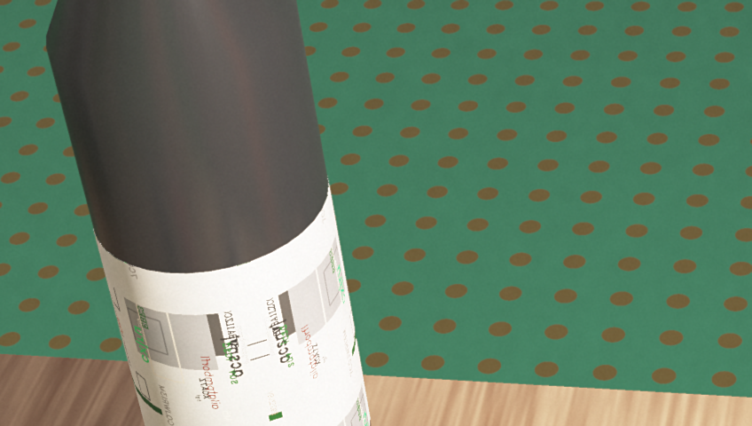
**Along the viewing direction, how far away is the spot at pixel (32, 104)?**
Approximately 94.5 inches.

**What's the depth of the spot at pixel (185, 392) in this frame?**
I'd say 29.7 inches.

**Would the spot at pixel (228, 161) be more than 10 inches from the camera in this shot? (Y/N)**
Y

**Which of the spot at pixel (106, 307) and the spot at pixel (139, 183) is at the front, depth-wise?**
Should be the spot at pixel (139, 183).

**Compute the depth of the spot at pixel (153, 101) in camera coordinates.**
26.7 inches.

